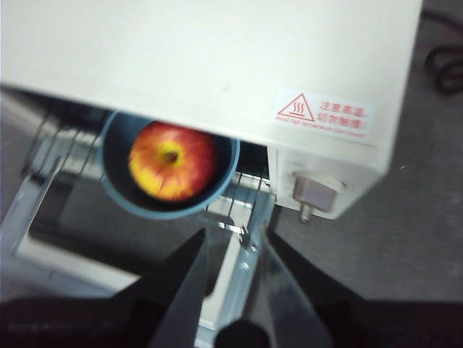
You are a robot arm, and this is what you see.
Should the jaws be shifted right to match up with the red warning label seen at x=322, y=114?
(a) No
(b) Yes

(b) Yes

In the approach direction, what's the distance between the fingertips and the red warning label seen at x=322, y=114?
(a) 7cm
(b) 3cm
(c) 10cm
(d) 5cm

(a) 7cm

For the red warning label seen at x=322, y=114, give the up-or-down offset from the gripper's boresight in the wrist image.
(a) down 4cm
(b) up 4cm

(b) up 4cm

